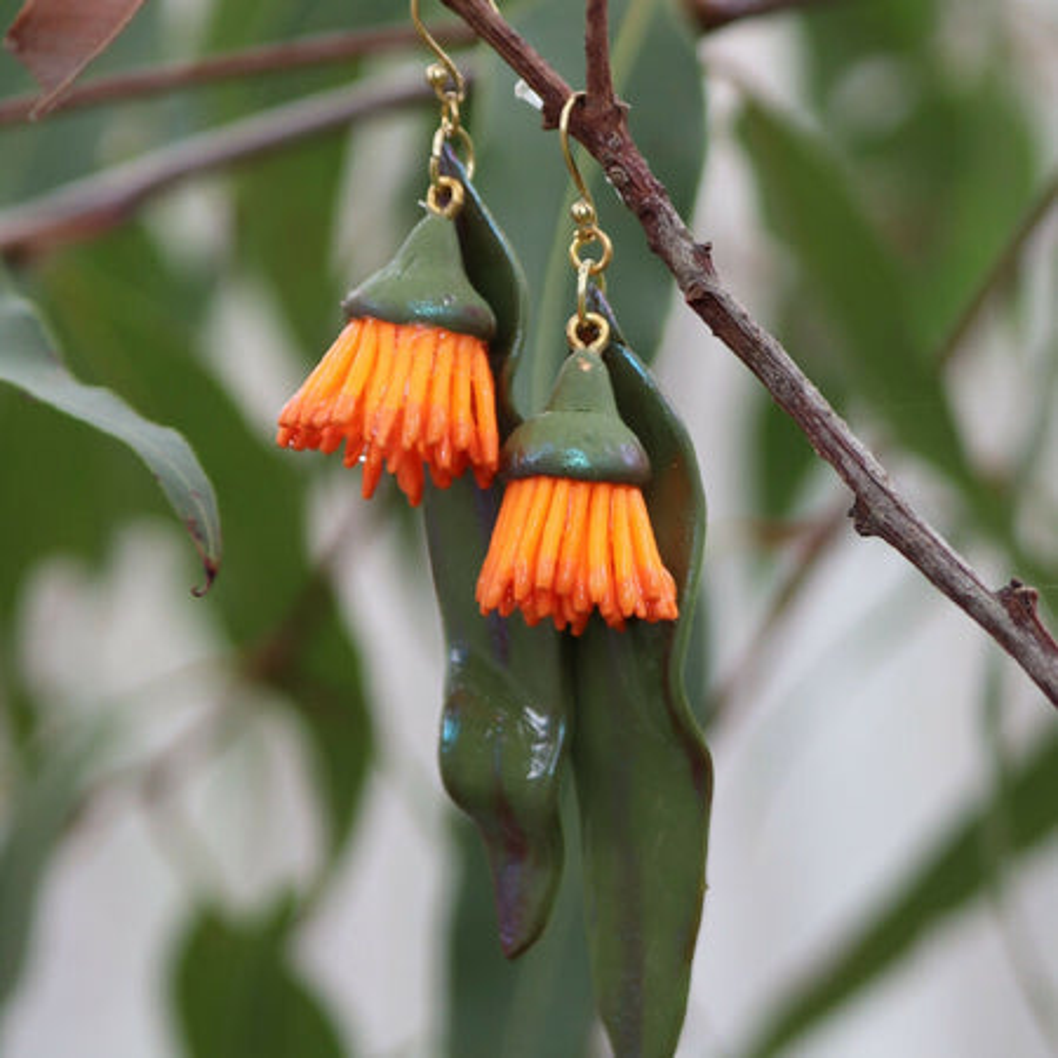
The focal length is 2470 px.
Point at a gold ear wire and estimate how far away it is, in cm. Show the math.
Position in the image: (584, 238)
Edges: (572, 95), (593, 351)
Span in pixels = √((593 - 572)² + (351 - 95)²) = 257 px
Real span ≈ 1.9 cm
Distance from the camera = focal length · real span / span in pixels = 2470 · 1.9 / 257 = 18.3 cm
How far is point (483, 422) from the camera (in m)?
0.170
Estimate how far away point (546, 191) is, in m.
0.238
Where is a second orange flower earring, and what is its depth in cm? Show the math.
Position in the image: (577, 485)
Edges: (577, 95), (577, 631)
Span in pixels = 631 - 95 = 536 px
Real span ≈ 3.6 cm
Distance from the camera = focal length · real span / span in pixels = 2470 · 3.6 / 536 = 16.6 cm
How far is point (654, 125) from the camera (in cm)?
23.3
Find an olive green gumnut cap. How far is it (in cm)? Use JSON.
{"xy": [424, 285], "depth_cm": 17.0}
